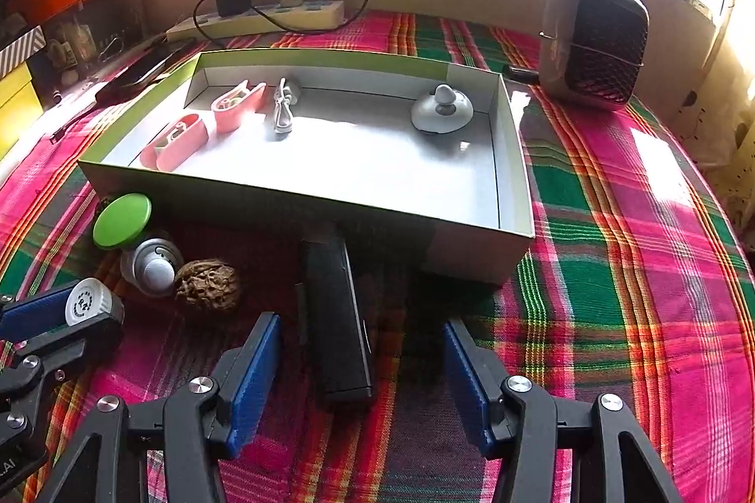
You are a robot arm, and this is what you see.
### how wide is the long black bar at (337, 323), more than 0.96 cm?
Yes

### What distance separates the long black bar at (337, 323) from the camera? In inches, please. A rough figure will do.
The camera is 4 in from the long black bar at (337, 323).

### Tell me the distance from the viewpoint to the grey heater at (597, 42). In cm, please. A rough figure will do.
I'd say 19 cm.

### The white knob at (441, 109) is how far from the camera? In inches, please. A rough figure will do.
7 in or so.

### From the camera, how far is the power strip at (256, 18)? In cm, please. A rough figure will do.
35 cm from the camera.

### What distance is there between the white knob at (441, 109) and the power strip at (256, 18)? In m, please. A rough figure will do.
0.32 m or so.

